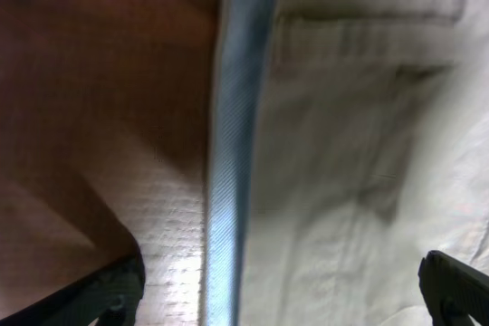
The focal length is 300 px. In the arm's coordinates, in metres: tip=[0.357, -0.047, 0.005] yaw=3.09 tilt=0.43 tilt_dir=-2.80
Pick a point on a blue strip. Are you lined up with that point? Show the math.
Blue strip: at (232, 117)
Going straight down, the gripper lands at: (259, 237)
Error right in the image ≈ -0.009 m
Error up in the image ≈ 0.047 m
Image right, in the arm's axes = (cos(yaw), sin(yaw)) = (cos(3.09), sin(3.09)) = (-0.999, 0.052)
Image up, in the arm's axes = (-sin(yaw), cos(yaw)) = (-0.052, -0.999)
Move = error right * image right + error up * image up = -0.009 * (-0.999, 0.052) + 0.047 * (-0.052, -0.999) = (0.007, -0.047) m
Goal = tip + move = (0.357, -0.047) + (0.007, -0.047) = (0.364, -0.094) m
Length of the move = sqrt(0.007^2 + (-0.047)^2) = 0.048 m
Lined up (within 0.02 m)? 0.048 >= 0.02, so no
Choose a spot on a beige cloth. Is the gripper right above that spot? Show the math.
Beige cloth: at (411, 158)
Going straight down, the gripper lands at: (259, 237)
Error right in the image ≈ 0.071 m
Error up in the image ≈ 0.025 m
Image right, in the arm's axes = (cos(yaw), sin(yaw)) = (cos(3.09), sin(3.09)) = (-0.999, 0.052)
Image up, in the arm's axes = (-sin(yaw), cos(yaw)) = (-0.052, -0.999)
Move = error right * image right + error up * image up = 0.071 * (-0.999, 0.052) + 0.025 * (-0.052, -0.999) = (-0.072, -0.021) m
Goal = tip + move = (0.357, -0.047) + (-0.072, -0.021) = (0.285, -0.068) m
Length of the move = sqrt((-0.072)^2 + (-0.021)^2) = 0.075 m
Lined up (within 0.02 m)? 0.075 >= 0.02, so no
